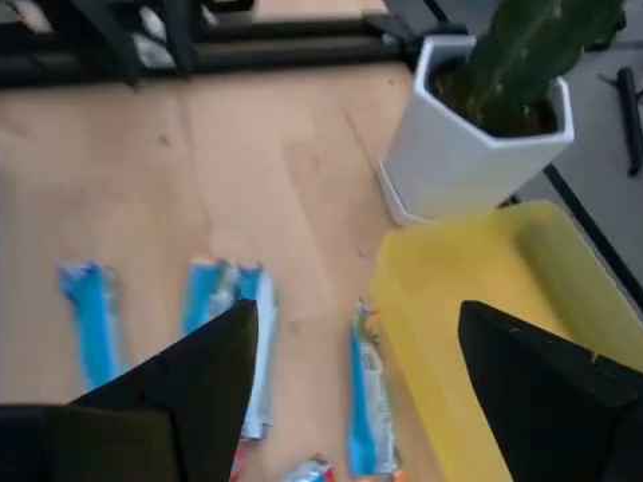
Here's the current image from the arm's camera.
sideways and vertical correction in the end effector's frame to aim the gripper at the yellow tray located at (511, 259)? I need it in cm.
right by 17.9cm, then down by 10.8cm

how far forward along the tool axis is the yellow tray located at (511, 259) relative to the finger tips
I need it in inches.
roughly 11.7in

